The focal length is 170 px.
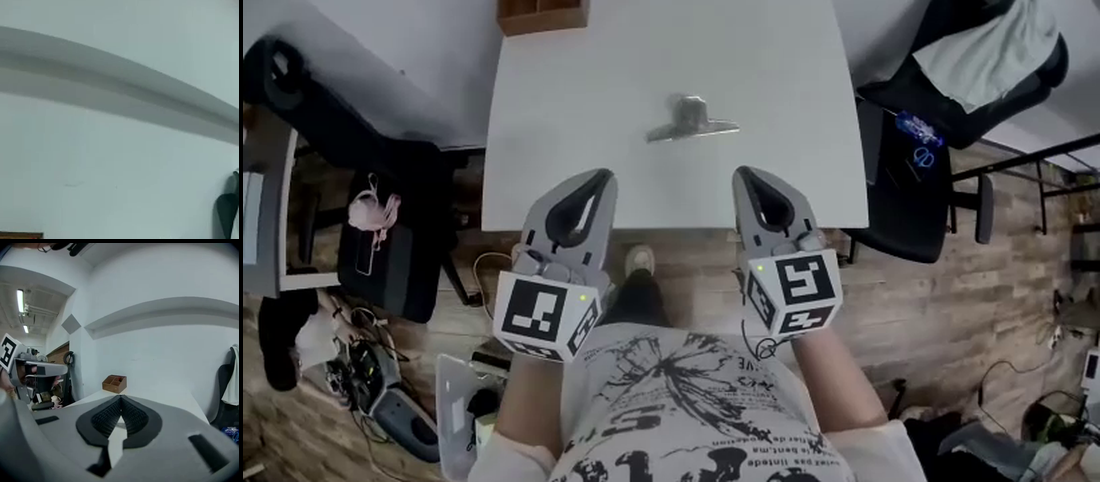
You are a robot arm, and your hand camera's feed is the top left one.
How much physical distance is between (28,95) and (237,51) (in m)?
1.219

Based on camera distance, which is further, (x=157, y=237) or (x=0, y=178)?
(x=157, y=237)

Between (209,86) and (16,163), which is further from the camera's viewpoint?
(209,86)

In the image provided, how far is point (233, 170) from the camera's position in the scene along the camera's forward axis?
3.038ft

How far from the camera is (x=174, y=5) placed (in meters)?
0.822

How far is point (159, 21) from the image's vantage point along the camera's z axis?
74.1 centimetres

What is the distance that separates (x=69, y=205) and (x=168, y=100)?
0.644 meters

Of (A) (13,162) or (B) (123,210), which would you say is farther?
(B) (123,210)

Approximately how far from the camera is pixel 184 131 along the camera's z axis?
842mm

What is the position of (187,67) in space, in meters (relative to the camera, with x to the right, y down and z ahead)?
(0.293, -0.242, 0.731)

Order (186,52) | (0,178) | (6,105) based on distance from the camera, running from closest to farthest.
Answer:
(0,178)
(6,105)
(186,52)

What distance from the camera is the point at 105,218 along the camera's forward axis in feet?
1.968

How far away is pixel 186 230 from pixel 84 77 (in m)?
0.856

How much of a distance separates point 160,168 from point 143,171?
0.091 m

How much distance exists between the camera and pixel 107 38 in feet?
2.005

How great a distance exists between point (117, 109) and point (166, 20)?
1.567 feet

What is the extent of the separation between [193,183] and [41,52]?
883mm

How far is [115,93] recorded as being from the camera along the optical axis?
752mm

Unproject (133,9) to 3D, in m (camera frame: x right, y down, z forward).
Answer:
(0.042, -0.466, 0.700)

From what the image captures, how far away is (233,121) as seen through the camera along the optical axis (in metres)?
1.009

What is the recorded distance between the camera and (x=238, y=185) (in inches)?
30.89

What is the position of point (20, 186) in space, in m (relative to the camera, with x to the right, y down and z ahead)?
(-0.341, 0.209, 0.539)

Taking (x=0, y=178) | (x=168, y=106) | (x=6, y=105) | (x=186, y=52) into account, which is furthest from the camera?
(x=168, y=106)
